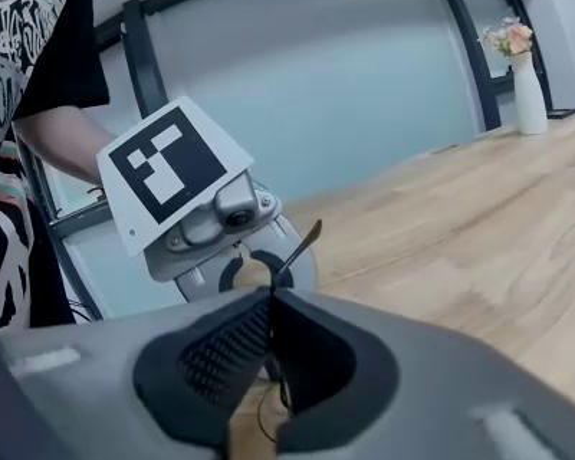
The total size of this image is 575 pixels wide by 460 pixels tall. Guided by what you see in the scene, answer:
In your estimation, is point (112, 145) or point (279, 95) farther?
point (279, 95)

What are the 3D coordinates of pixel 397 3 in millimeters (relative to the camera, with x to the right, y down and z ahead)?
(654, -1185, 729)

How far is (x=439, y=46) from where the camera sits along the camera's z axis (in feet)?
2.749

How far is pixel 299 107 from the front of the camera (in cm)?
90.2

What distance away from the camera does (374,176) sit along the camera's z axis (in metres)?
0.624

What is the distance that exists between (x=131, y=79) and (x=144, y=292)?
111.1 cm

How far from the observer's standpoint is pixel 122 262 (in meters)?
1.006

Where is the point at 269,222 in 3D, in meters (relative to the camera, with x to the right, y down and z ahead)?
(-0.013, -0.006, 0.159)

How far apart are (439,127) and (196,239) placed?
1.388 m

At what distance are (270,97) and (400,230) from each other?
86.2 centimetres

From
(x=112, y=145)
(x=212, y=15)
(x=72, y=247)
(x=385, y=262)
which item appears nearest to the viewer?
(x=112, y=145)

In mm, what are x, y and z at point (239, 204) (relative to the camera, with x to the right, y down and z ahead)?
(-28, -14, 125)

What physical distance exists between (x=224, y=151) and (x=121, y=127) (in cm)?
116.6

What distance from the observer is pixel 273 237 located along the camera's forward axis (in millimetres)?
161

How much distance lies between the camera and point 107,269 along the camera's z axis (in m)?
1.015

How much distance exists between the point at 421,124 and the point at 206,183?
1.285m

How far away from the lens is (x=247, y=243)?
15.7 centimetres

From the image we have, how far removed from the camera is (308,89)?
2.874 ft

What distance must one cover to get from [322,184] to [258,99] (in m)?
0.515

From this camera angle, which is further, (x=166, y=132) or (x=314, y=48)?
(x=314, y=48)

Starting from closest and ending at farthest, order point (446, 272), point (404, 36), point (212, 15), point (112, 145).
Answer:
point (112, 145), point (446, 272), point (212, 15), point (404, 36)

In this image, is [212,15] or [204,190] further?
[212,15]

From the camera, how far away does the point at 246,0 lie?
669 mm
